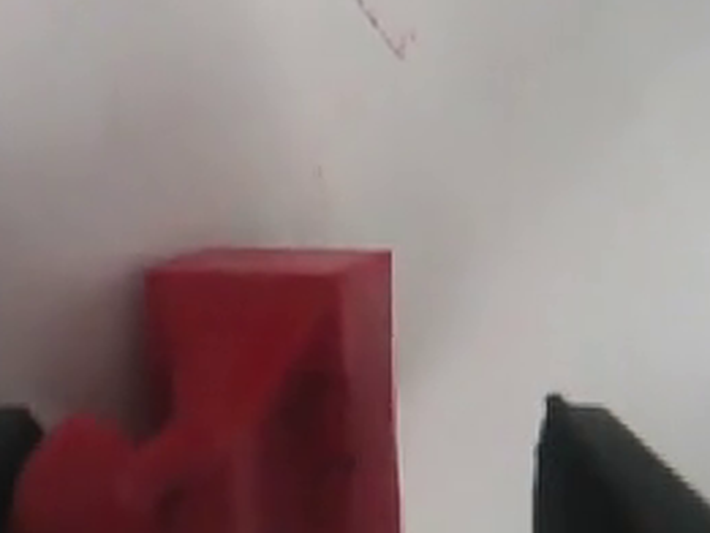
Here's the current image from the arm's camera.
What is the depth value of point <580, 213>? Looks like 0.216 m.
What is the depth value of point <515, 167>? Looks like 0.200 m.
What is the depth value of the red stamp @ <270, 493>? Looks like 0.124 m.
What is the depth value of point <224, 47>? Looks like 0.150 m.
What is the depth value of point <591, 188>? Looks like 0.218 m.
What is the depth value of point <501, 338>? Looks like 0.198 m.
